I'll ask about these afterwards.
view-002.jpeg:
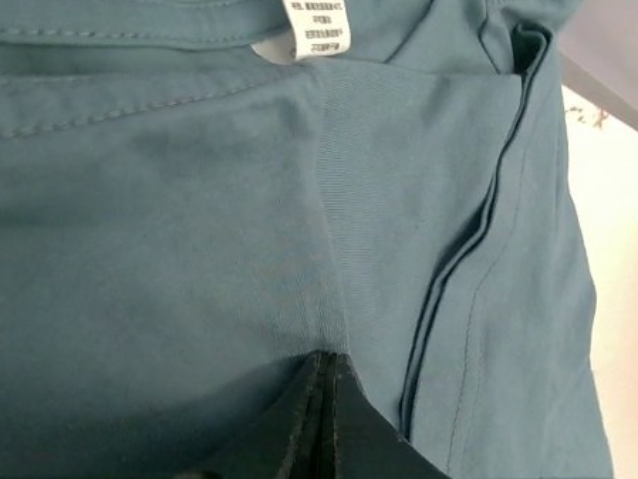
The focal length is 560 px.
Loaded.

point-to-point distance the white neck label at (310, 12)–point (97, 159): 68 millimeters
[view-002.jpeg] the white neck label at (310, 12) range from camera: 141 millimeters
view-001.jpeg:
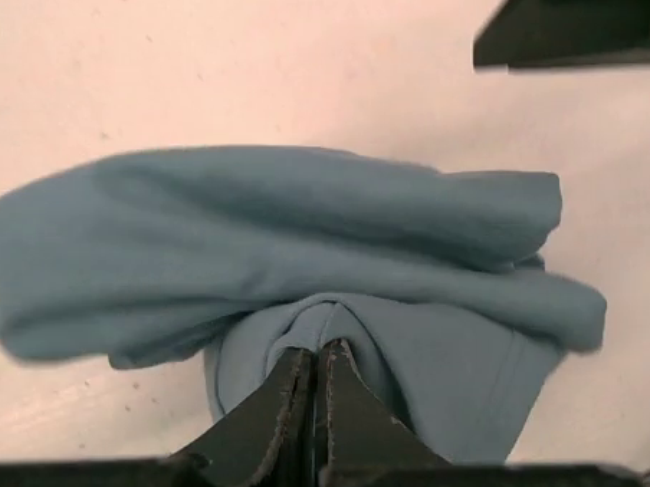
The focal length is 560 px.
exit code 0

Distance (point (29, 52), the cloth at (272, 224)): 343 millimeters
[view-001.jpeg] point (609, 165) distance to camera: 427 millimeters
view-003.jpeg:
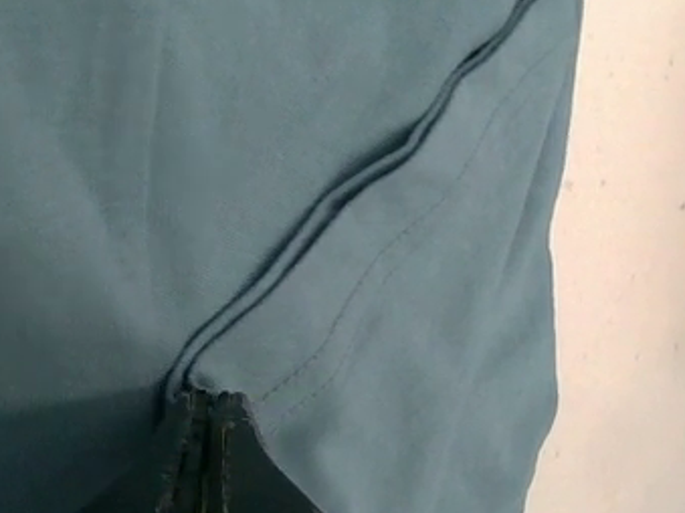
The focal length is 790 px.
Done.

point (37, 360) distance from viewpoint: 123 millimeters
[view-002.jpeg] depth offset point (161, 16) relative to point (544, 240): -111 millimeters
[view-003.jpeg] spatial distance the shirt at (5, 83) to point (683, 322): 419 millimeters
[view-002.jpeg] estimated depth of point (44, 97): 101 millimeters
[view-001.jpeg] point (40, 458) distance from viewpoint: 368 millimeters
